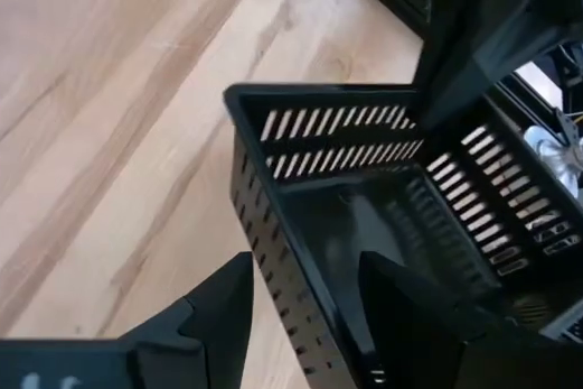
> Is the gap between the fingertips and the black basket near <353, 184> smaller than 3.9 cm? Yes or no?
no
